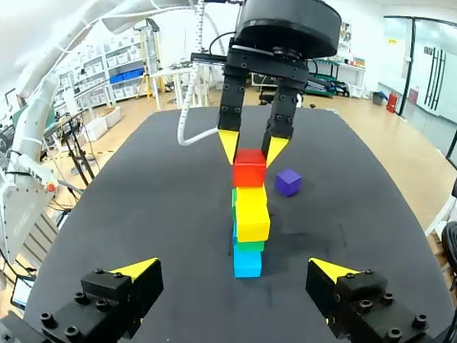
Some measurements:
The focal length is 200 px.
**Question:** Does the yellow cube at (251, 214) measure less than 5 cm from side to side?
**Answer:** Yes

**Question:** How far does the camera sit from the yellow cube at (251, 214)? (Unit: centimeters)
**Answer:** 18.6 cm

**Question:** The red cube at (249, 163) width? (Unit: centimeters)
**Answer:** 3.2 cm

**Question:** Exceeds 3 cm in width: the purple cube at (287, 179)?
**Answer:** Yes

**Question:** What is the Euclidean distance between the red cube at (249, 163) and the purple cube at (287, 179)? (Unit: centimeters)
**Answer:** 14.1 cm

